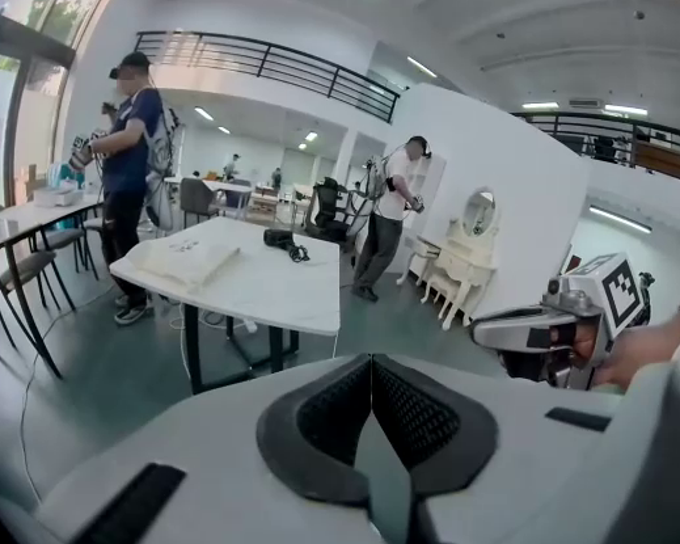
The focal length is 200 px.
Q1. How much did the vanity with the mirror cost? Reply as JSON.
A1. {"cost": null, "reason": "can't tell from the photo"}

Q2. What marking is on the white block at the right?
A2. A black-and-white square fiducial-style pattern

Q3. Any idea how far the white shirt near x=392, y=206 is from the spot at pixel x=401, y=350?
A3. 4.3 feet

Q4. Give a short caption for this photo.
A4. People with backpacks working in a bright, open room

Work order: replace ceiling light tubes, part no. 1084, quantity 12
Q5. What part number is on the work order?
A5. 1084

